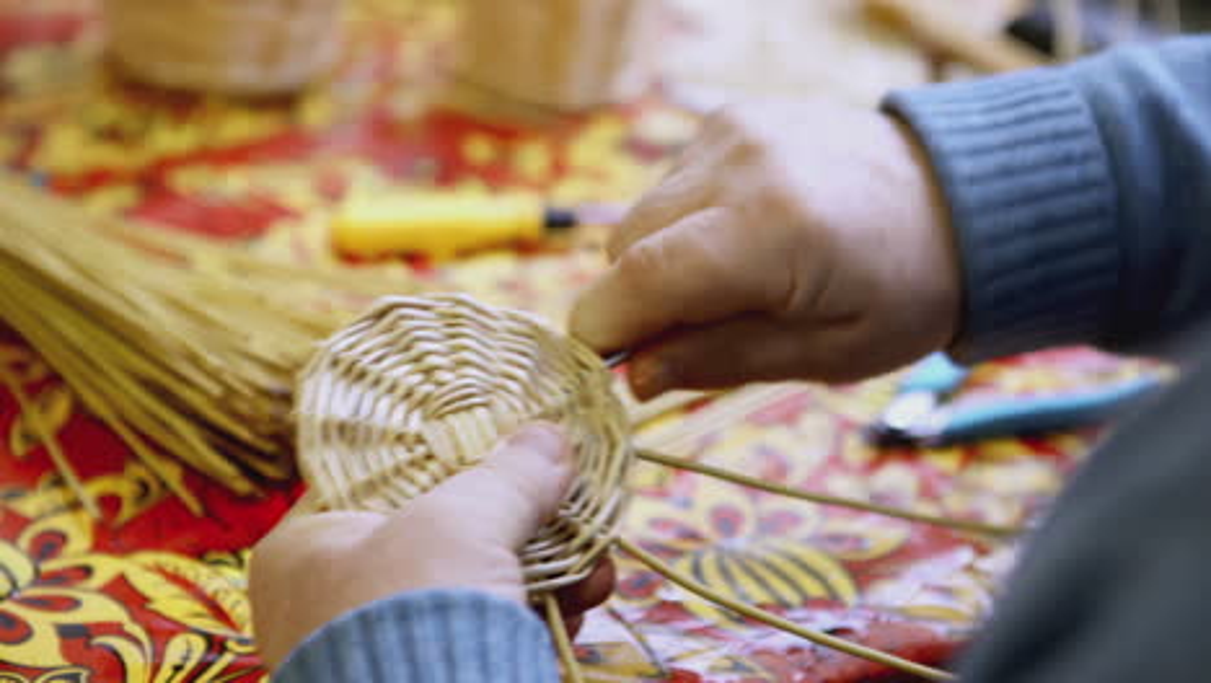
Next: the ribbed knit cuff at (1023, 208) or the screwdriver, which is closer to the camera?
The ribbed knit cuff.
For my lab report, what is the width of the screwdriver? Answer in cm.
2.3 cm.
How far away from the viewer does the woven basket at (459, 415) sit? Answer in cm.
48.9 cm.
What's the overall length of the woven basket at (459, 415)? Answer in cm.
9.3 cm.
